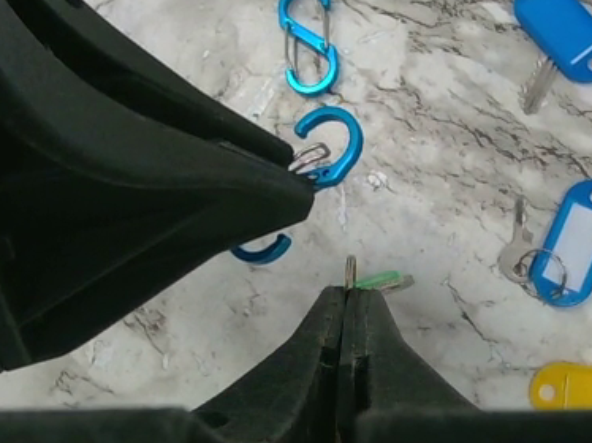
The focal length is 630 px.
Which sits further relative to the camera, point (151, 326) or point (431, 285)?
point (151, 326)

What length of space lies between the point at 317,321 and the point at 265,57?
18.1cm

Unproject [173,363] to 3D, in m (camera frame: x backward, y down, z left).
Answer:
(-0.262, 0.058, 0.049)

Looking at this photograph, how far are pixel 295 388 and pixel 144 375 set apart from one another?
19.3 cm

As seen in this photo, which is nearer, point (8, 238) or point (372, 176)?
point (8, 238)

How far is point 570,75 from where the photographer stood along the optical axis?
0.225 metres

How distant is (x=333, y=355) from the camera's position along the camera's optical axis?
0.329 ft

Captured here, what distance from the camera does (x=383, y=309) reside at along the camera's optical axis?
0.412 feet

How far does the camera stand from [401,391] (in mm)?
83

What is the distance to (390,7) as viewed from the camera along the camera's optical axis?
0.258 metres

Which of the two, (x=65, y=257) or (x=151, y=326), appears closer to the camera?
(x=65, y=257)

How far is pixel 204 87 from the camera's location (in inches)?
11.04

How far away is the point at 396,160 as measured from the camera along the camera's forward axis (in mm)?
245

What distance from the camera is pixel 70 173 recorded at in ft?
0.365

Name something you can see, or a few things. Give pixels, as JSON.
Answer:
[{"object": "green tag", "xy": [379, 280]}]

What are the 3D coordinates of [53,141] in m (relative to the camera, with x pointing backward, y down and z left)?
(-0.086, -0.010, 0.032)
